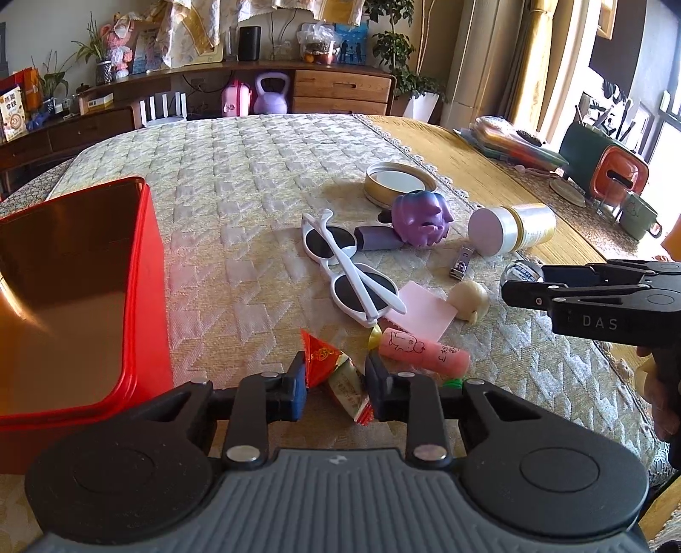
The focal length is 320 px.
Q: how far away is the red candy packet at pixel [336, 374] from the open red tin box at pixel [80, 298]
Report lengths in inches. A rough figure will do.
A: 8 inches
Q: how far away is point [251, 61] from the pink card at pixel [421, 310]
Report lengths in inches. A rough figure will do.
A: 70 inches
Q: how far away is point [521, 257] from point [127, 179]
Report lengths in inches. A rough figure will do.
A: 14 inches
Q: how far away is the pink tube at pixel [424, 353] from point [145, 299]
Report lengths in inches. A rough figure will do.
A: 6 inches
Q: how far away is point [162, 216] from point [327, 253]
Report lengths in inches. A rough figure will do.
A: 6 inches
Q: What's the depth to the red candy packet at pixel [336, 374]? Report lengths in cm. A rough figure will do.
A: 15 centimeters
